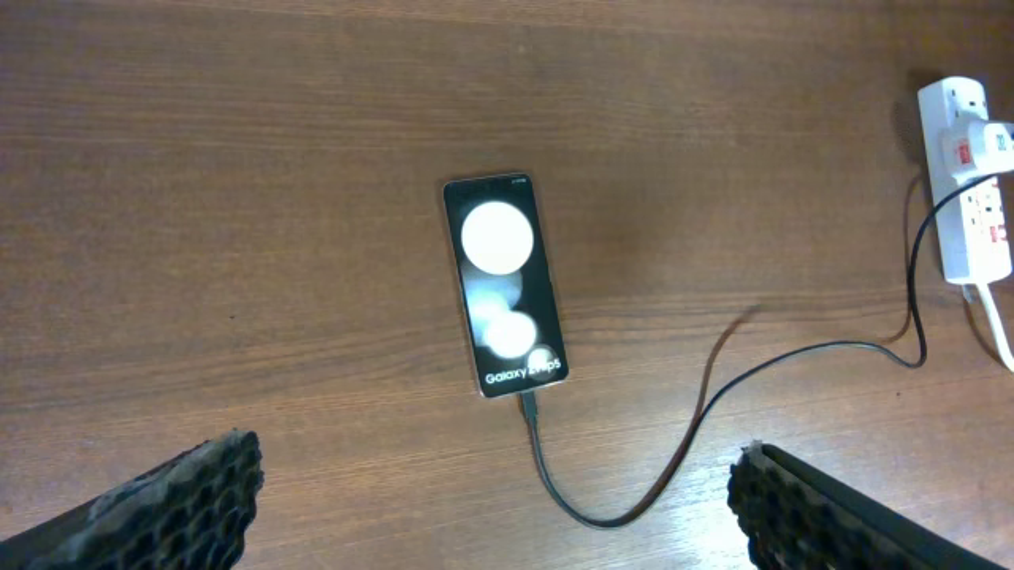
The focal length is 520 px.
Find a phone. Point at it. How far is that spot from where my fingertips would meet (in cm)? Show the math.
Where the fingertips would meet: pixel (502, 467), depth ≈ 9.5 cm
Phone: pixel (518, 357), depth ≈ 39.3 cm
Ahead = object depth - fingertip depth = 39.3 - 9.5 = 29.8 cm
Right of the fingertips ≈ 0.9 cm
Down from the fingertips ≈ 2.1 cm
Straight-line distance = sqrt(ahead^2 + right^2 + down^2) = sqrt(29.8^2 + 0.9^2 + 2.1^2) = 29.9 cm
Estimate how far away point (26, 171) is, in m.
0.331
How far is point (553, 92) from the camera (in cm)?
43.2
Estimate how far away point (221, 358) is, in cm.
34.8
